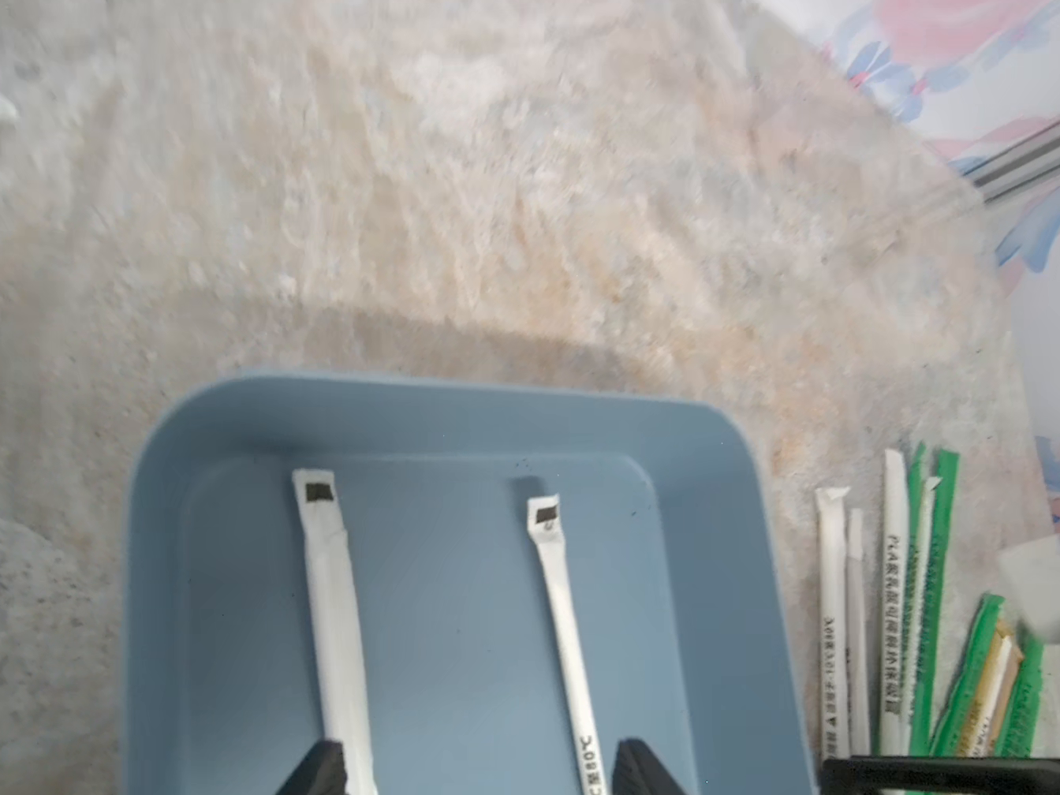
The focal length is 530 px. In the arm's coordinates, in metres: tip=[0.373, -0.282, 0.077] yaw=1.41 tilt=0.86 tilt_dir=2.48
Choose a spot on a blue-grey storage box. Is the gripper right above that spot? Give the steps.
Blue-grey storage box: pixel (450, 616)
Where the gripper would land: (387, 711)
Gap right in the image ~ 0.018 m
Gap up in the image ~ 0.022 m
Image right, in the arm's axes = (cos(yaw), sin(yaw)) = (cos(1.41), sin(1.41)) = (0.160, 0.987)
Image up, in the arm's axes = (-sin(yaw), cos(yaw)) = (-0.987, 0.160)
Move = gap right * image right + gap up * image up = 0.018 * (0.160, 0.987) + 0.022 * (-0.987, 0.160) = (-0.019, 0.021) m
New position = tip + move = (0.373, -0.282) + (-0.019, 0.021) = (0.354, -0.261) m
Distance to move = sqrt((-0.019)**2 + 0.021**2) = 0.028 m
Lined up (within 0.02 m)? 0.028 >= 0.02, so no
